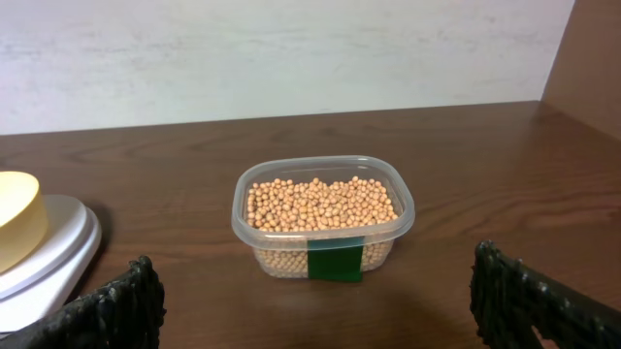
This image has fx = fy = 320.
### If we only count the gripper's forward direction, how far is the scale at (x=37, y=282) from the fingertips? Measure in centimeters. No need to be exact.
Still 13 cm.

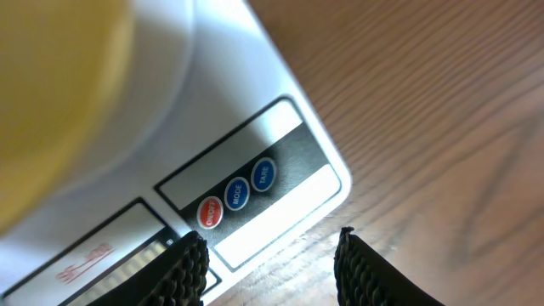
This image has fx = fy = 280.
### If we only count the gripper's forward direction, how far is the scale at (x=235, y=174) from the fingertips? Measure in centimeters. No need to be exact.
Still 3 cm.

